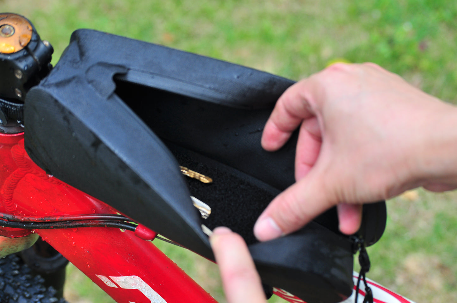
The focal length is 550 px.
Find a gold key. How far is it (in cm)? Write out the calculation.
Position in the image: (195, 175)
Opposite edges: (179, 166), (212, 181)
Size in pixels = sqrt((212 - 179)**2 + (181 - 166)**2) = 36 px
Real size ~ 2.8 cm
Depth = focal length * real size / size in pixels = 550 * 2.8 / 36 = 42.8 cm
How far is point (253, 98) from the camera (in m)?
0.377
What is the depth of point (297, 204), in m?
0.325
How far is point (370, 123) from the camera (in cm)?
31.1
